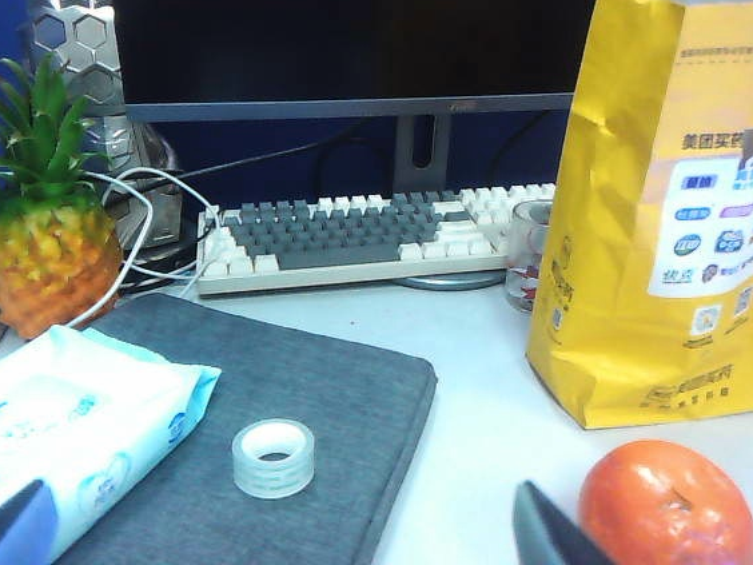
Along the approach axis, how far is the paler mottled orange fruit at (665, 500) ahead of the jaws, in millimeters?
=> 117 mm
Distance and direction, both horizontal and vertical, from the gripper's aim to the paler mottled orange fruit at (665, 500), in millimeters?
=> right: 152 mm, down: 149 mm
